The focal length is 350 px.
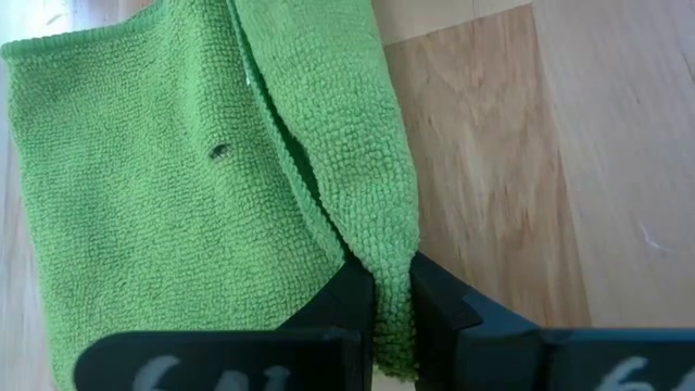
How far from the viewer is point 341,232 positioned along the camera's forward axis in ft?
0.34

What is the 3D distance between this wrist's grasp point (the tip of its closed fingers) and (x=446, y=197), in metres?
0.03

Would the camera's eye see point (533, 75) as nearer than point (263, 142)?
Yes

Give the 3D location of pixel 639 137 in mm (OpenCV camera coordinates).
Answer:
(68, -15, 82)

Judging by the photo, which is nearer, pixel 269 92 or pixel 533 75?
pixel 533 75

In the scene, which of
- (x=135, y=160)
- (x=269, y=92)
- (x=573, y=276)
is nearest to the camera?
(x=573, y=276)

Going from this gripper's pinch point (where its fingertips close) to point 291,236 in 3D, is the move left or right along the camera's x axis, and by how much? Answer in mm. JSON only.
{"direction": "left", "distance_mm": 30}

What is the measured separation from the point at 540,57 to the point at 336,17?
0.199 feet

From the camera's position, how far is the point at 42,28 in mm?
169

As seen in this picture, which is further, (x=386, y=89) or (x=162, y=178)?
(x=162, y=178)

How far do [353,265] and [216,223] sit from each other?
2.61 inches

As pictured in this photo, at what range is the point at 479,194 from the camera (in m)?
0.09

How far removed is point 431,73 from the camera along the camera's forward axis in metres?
0.10

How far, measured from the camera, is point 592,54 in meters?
0.09

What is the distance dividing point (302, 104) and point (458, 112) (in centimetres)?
4.5

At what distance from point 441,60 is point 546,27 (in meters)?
0.03

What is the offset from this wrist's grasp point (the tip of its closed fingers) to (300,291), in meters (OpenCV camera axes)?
(-0.027, 0.012, 0.007)

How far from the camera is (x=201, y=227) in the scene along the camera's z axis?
0.13 m

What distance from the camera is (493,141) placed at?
0.308ft

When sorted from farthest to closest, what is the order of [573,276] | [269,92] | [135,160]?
1. [135,160]
2. [269,92]
3. [573,276]

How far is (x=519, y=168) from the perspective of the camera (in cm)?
9.1

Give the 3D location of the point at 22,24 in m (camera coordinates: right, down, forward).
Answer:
(-0.163, -0.087, 0.173)

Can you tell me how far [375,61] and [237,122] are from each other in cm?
5.5

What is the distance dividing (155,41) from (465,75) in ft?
0.43

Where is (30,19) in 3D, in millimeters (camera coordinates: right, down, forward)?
(-158, -89, 173)

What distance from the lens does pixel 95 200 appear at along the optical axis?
14.9cm

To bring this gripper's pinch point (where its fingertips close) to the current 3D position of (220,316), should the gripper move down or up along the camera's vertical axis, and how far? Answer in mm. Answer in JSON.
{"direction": "down", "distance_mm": 23}
